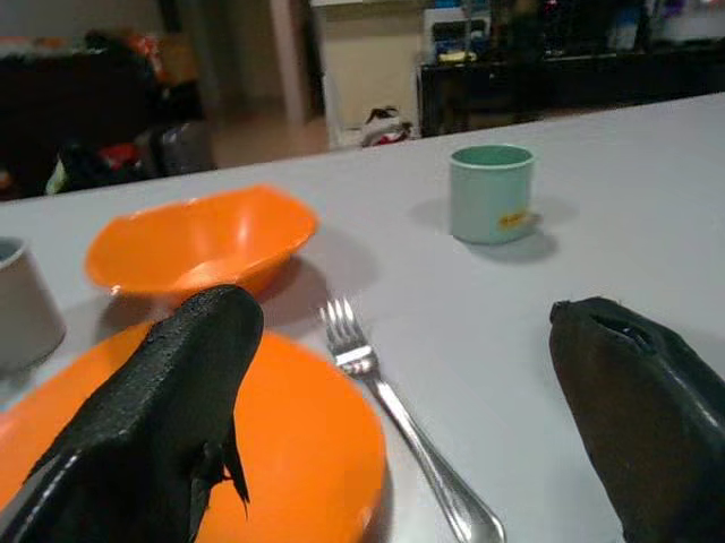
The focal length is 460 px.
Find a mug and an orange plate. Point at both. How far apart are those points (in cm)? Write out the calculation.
Mug: at (492, 175), depth ≈ 38.3 cm
Orange plate: at (177, 249), depth ≈ 41.7 cm
Gap across the image ≈ 28.1 cm
Depth gap = 41.7 - 38.3 = 3.4 cm
Total distance = √(gap across the image² + depth gap²) = √(28.1² + 3.4²) = 28.3 cm
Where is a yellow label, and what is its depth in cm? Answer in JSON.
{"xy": [510, 221], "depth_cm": 41.0}
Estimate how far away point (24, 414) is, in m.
0.265
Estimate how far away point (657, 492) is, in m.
0.068
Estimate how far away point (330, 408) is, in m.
0.250
